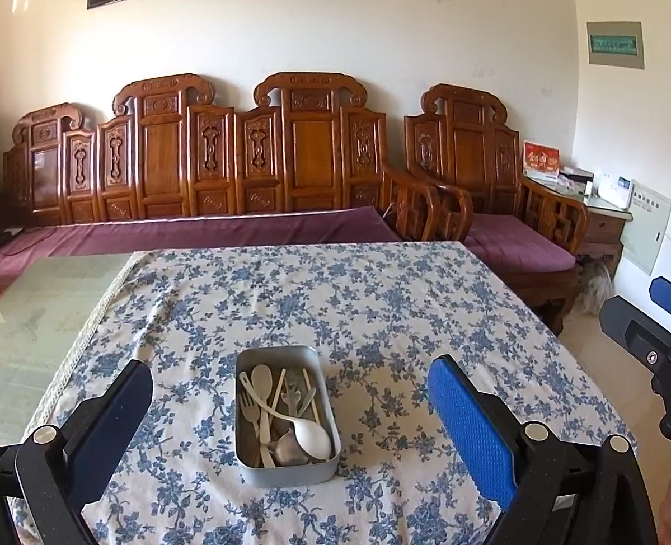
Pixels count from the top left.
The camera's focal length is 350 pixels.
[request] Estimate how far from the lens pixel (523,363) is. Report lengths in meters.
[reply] 0.573 m.
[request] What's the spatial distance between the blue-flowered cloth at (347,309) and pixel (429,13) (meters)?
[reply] 1.598 m.
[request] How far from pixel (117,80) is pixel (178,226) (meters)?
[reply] 0.851 m.
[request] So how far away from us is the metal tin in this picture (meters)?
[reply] 0.337 m.
